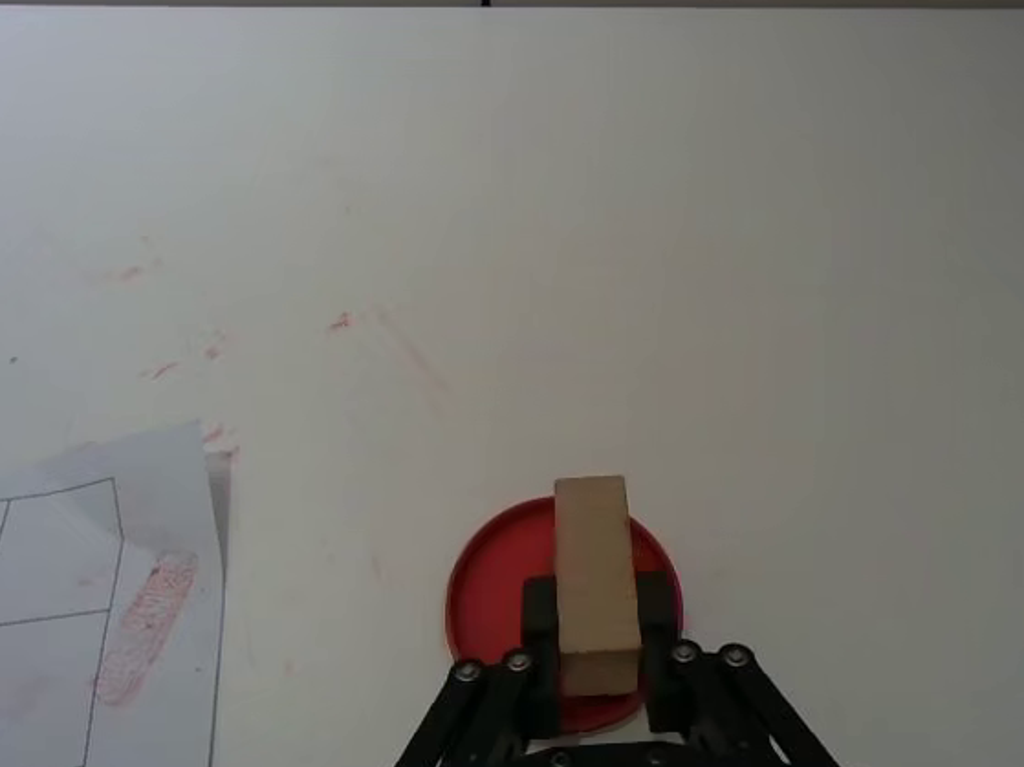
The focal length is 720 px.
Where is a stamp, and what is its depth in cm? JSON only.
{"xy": [594, 553], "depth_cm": 16.6}
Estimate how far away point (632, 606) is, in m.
0.159
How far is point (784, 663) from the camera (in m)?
0.210
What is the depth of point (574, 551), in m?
0.167
